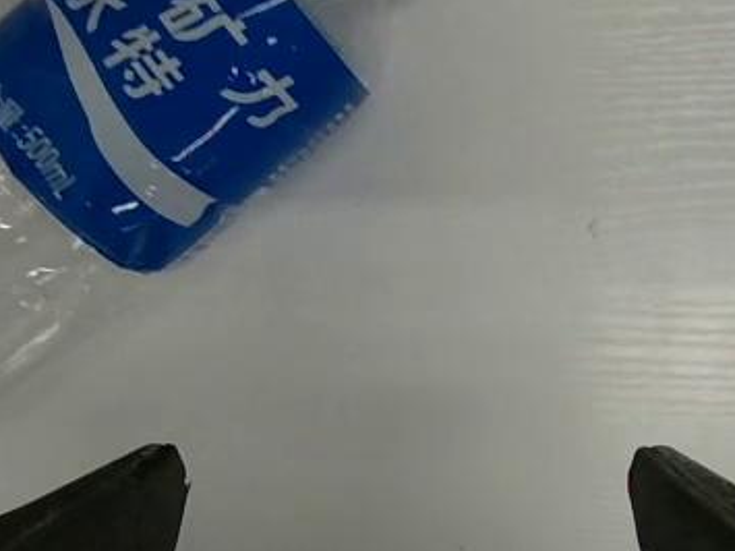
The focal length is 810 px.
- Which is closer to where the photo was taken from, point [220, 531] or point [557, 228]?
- Should be point [557, 228].
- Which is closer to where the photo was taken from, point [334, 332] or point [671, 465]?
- Should be point [671, 465].
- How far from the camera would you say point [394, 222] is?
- Looks like 23.0 centimetres.
